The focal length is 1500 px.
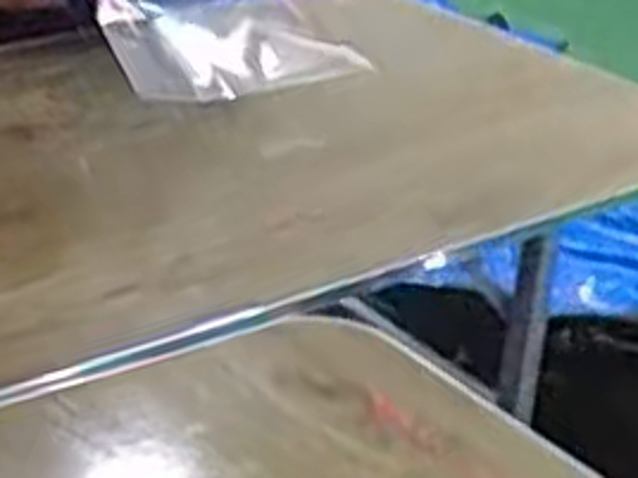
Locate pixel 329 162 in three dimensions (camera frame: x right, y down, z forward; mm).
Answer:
(9, -68, 1347)

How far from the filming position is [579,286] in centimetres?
193.5

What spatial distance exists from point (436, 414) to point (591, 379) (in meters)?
0.663

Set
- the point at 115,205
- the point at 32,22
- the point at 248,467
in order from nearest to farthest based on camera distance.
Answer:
the point at 248,467 < the point at 115,205 < the point at 32,22

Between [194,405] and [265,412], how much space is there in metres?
0.047

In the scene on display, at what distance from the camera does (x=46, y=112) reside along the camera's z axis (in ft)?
4.286

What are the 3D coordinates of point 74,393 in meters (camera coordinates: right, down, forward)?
(-0.156, 0.099, 0.950)

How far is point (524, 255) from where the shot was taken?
1.561 m

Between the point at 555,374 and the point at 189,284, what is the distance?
0.645m

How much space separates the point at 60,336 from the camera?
3.287 feet

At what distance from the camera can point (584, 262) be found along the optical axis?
1957mm

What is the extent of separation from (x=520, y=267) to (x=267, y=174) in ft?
1.261

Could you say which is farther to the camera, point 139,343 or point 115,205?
point 115,205

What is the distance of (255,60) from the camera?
4.630ft

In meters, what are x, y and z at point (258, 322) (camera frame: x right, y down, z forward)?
(-0.043, 0.059, 1.063)

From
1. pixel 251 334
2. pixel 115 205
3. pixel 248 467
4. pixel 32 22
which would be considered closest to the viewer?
pixel 248 467

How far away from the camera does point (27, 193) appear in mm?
1244

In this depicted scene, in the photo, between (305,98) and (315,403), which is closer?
(315,403)

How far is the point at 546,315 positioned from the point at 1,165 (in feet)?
2.029

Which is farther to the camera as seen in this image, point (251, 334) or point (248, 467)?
point (251, 334)

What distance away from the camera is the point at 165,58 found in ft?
4.648

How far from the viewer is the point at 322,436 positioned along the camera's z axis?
37.19 inches

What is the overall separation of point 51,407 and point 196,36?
53.2cm
